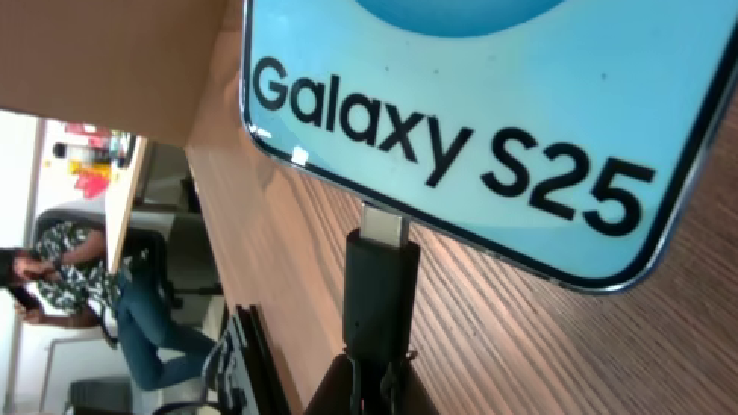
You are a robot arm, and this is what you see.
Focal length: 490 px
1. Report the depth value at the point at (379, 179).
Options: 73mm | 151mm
73mm
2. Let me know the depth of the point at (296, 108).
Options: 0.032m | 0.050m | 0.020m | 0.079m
0.079m
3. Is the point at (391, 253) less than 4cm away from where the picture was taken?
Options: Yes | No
No
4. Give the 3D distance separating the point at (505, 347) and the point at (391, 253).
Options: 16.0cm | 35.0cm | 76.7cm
16.0cm
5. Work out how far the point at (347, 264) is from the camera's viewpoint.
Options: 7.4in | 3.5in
3.5in
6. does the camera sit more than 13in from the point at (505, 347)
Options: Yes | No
No
